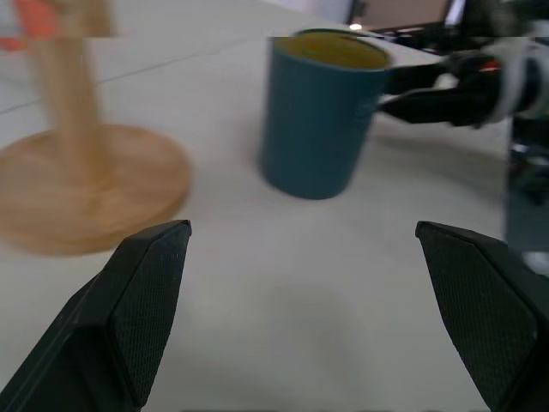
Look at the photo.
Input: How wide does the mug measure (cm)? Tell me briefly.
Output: Maybe 7 cm.
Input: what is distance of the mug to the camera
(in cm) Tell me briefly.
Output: 20 cm, roughly.
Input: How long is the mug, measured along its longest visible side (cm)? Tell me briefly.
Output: It's 12 cm long.
